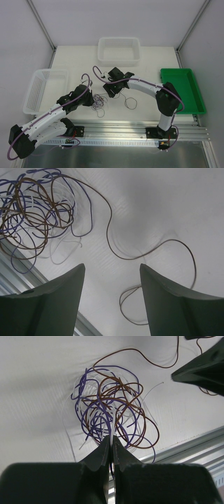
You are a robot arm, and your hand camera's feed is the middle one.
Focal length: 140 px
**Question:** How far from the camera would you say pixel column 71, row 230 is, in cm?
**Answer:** Somewhere near 25.3 cm.

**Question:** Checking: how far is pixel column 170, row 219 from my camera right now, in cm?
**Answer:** The depth is 23.1 cm.

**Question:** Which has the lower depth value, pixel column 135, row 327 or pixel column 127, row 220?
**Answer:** Pixel column 127, row 220 sits closer.

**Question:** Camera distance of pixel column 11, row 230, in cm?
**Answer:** It's roughly 26.5 cm from the lens.

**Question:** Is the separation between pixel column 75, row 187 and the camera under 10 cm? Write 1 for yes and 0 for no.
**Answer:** 0

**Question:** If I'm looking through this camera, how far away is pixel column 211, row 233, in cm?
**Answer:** The camera is 23.1 cm from pixel column 211, row 233.

